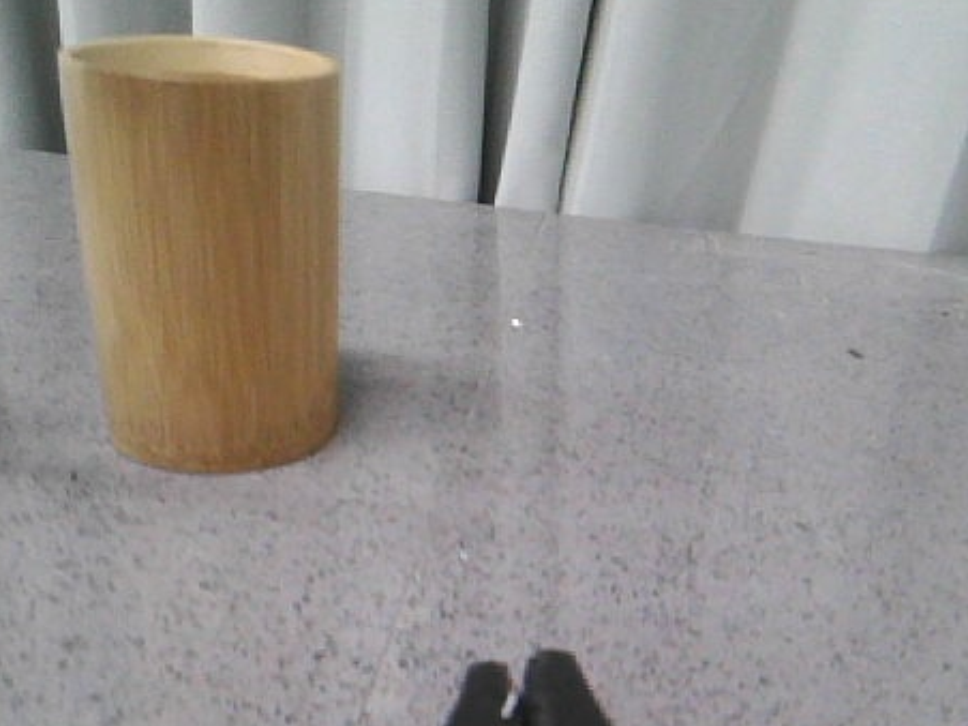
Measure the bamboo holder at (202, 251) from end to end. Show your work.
True span ≈ 14.5 cm
Opposite edges: (199, 36), (207, 473)
Span in the image = sqrt((207 - 199)^2 + (473 - 36)^2) = 437 px
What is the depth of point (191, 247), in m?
0.31
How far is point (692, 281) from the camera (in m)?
0.58
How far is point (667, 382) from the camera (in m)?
0.45
